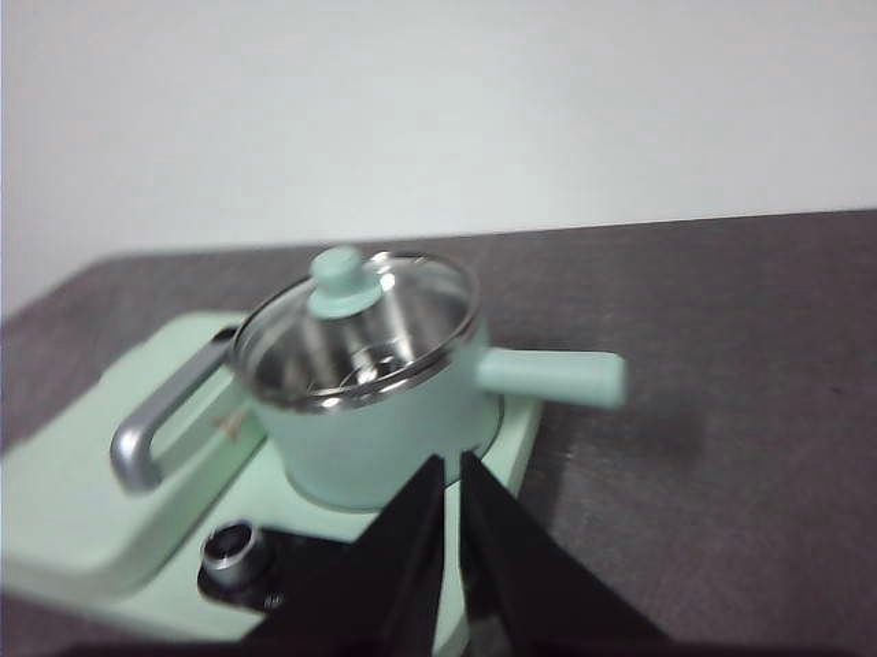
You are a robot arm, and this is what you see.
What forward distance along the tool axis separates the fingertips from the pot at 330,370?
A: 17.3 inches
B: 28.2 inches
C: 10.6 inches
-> C
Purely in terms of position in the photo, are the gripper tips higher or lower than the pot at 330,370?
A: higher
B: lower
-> B
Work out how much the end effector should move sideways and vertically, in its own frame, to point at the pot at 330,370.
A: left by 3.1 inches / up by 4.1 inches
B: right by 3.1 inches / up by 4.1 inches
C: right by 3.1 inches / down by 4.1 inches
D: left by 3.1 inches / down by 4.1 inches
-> D
